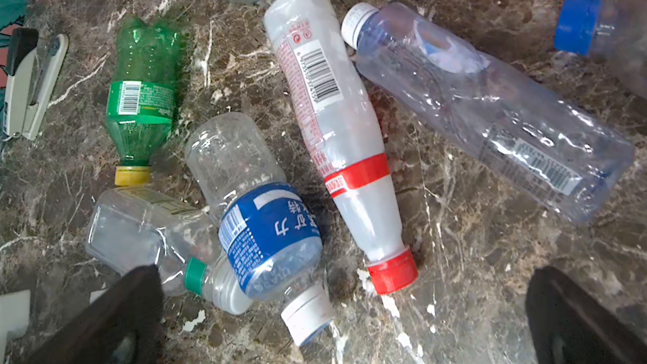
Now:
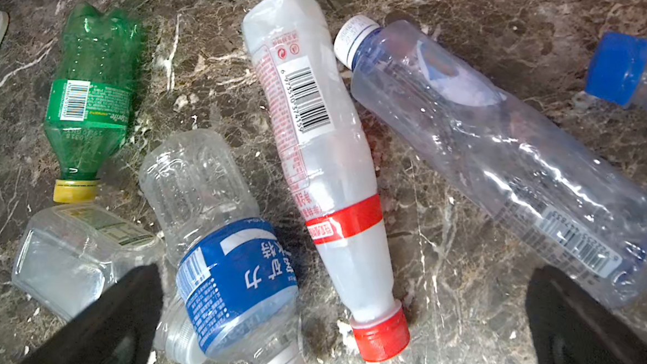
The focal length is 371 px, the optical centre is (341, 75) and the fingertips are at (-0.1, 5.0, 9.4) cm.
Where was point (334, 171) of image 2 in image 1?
[345, 132]
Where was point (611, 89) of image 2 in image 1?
[572, 41]
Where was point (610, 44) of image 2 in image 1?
[571, 4]
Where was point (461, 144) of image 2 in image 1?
[455, 106]
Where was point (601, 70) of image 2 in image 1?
[563, 27]
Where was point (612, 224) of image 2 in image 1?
[572, 150]
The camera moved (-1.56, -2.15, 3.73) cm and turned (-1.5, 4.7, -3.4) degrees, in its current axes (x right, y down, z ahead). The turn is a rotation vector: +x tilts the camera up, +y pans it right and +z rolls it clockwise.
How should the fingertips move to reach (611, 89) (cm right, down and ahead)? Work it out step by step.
In image 1: (572, 41)
Lens distortion: small
Corrected for the turn = (572, 41) rotated by (1.5, -4.7, 3.4) degrees = (534, 45)
Parallax in x = 534 - 611 = -77 px
Pixels from centre = 534 - 341 = 193 px
Depth = (focal length * move right - pixels from centre * move ahead) / parallax = (371 * (-1.56) - 193 * 3.73) / (-77) = (-578.76 - 719.89) / (-77) = -1298.65 / (-77) = 16.9 cm
Right of the camera = (x - centre x) * depth / focal length = (611 - 341) * 16.9 / 371 = 12.3 cm
Down from the camera = (y - centre y) * depth / focal length = (89 - 75) * 16.9 / 371 = 0.6 cm
Offset = (right, down, depth) - fingertips = (12.3, 0.6, 16.9) - (-0.1, 5.0, 9.4) = (12.4, -4.4, 7.5) cm
Between the fingers? no
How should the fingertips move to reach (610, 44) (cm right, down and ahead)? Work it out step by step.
In image 1: (571, 4)
Lens distortion: small
Corrected for the turn = (571, 4) rotated by (1.5, -4.7, 3.4) degrees = (536, 10)
Parallax in x = 536 - 610 = -74 px
Pixels from centre = 536 - 341 = 195 px
Depth = (focal length * move right - pixels from centre * move ahead) / parallax = (371 * (-1.56) - 195 * 3.73) / (-74) = (-578.76 - 727.35) / (-74) = -1306.11 / (-74) = 17.7 cm
Right of the camera = (x - centre x) * depth / focal length = (610 - 341) * 17.7 / 371 = 12.8 cm
Down from the camera = (y - centre y) * depth / focal length = (44 - 75) * 17.7 / 371 = -1.5 cm
Offset = (right, down, depth) - fingertips = (12.8, -1.5, 17.7) - (-0.1, 5.0, 9.4) = (12.9, -6.5, 8.3) cm
Between the fingers? no
